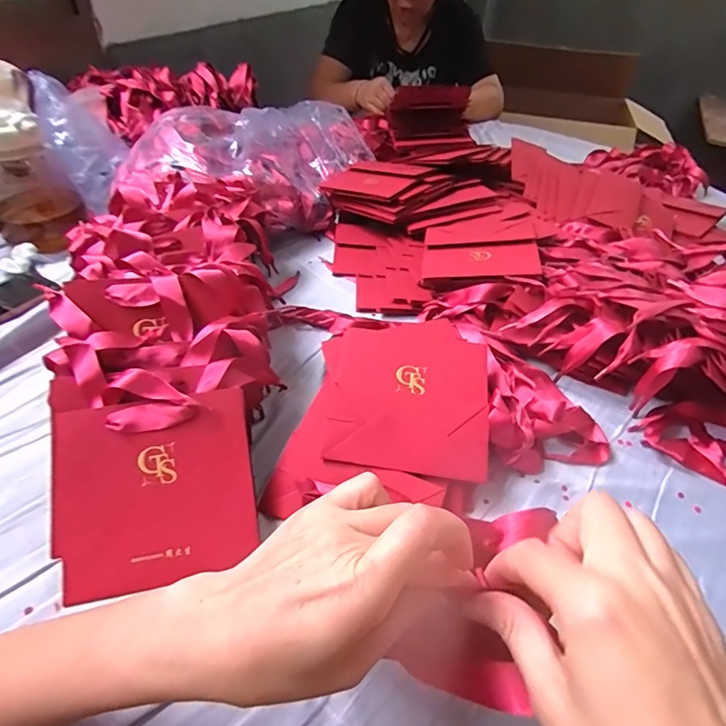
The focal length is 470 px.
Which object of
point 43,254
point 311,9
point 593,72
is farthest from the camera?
point 593,72

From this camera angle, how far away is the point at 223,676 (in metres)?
0.185

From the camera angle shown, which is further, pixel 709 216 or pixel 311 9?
pixel 311 9

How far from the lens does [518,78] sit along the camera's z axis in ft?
6.883

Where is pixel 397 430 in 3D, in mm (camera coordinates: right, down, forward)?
(29, 58, 399)

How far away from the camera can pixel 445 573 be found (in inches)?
7.90

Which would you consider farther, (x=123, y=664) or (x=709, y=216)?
(x=709, y=216)

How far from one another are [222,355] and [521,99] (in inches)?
67.99

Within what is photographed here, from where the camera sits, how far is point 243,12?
116.0 cm

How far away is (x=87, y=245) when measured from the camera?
0.479 metres

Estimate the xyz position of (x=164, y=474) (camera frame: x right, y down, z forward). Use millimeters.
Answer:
(-154, 86, 361)

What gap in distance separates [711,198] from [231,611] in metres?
1.079

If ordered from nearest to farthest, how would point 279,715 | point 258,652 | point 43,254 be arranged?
1. point 258,652
2. point 279,715
3. point 43,254

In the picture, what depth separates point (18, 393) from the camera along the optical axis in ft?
1.552

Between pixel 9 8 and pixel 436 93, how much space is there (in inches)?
27.88

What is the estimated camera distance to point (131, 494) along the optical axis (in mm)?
358

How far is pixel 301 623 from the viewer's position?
0.589 ft

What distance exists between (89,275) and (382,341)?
27.2cm

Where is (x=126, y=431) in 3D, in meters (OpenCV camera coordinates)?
(-0.184, 0.053, 0.362)

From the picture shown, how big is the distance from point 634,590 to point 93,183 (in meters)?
0.859

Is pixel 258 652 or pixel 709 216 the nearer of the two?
pixel 258 652

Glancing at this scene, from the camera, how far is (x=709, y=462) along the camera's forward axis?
434 millimetres

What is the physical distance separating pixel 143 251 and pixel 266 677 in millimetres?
419
